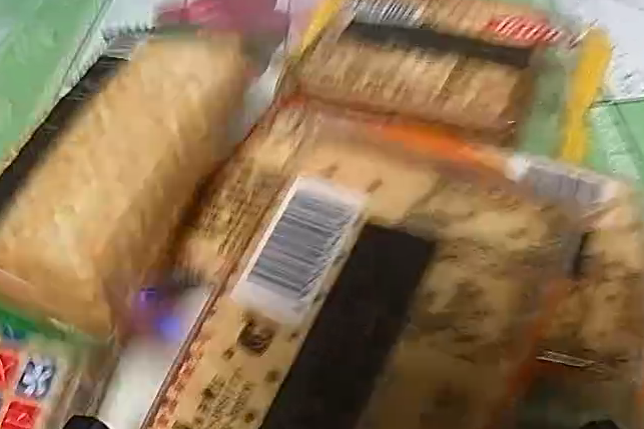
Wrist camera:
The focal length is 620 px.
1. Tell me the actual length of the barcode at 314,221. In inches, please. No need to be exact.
Approximately 1 in.
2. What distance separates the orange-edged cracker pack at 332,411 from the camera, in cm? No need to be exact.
Approximately 10 cm.
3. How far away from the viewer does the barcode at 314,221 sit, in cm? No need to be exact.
Approximately 11 cm.
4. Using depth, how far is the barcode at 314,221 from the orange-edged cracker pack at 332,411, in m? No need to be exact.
Approximately 0.03 m.
